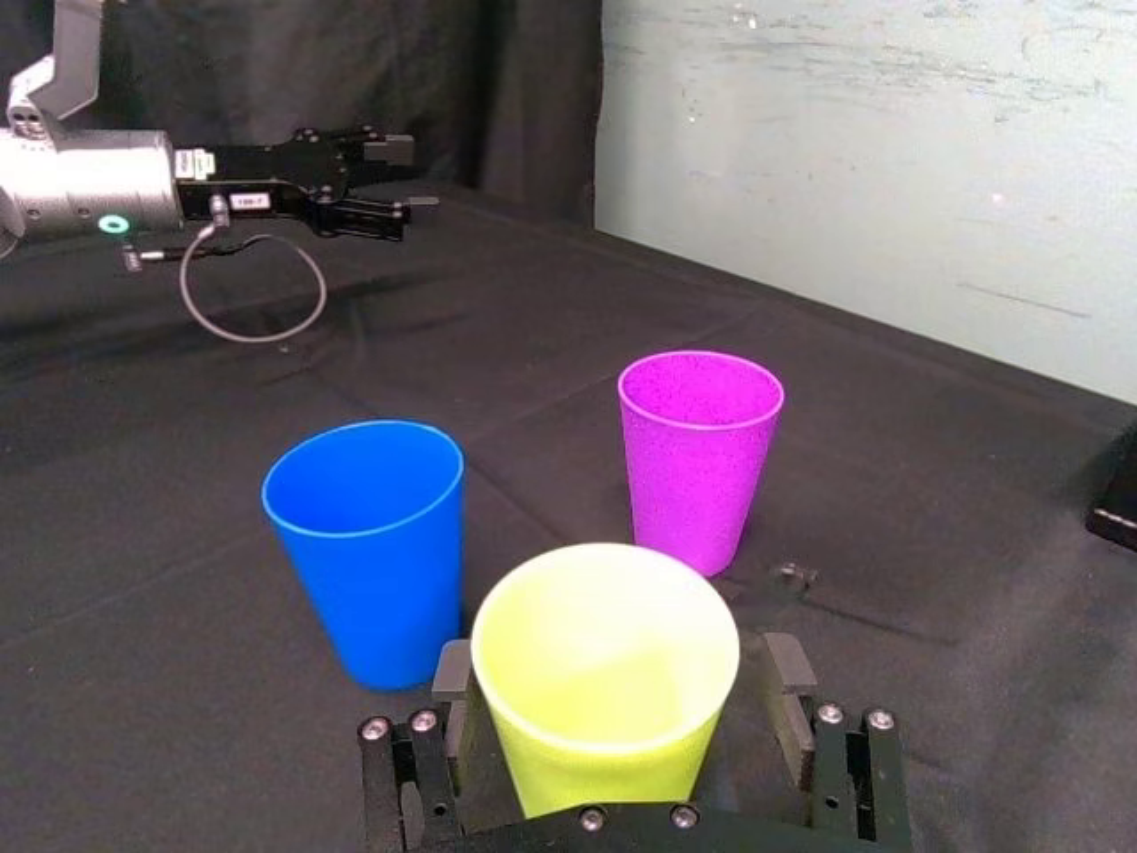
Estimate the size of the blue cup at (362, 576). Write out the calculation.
True size ~ 9.4 cm
Edges: (362, 423), (362, 685)
Size in the image = 685 - 423 = 262 px
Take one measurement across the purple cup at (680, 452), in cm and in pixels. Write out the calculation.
True size ~ 5.5 cm
Edges: (624, 435), (759, 478)
Size in the image = sqrt((759 - 624)**2 + (478 - 435)**2) = 142 px
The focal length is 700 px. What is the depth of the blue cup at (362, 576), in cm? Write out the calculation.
Depth = focal length * true size / size in the image = 700 * 9.4 / 262 = 25.1 cm
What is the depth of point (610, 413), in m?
0.415
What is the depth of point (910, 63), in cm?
68.2
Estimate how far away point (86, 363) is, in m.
0.480
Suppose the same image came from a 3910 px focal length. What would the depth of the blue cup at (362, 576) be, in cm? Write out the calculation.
Depth = focal length * true size / size in the image = 3910 * 9.4 / 262 = 140.3 cm
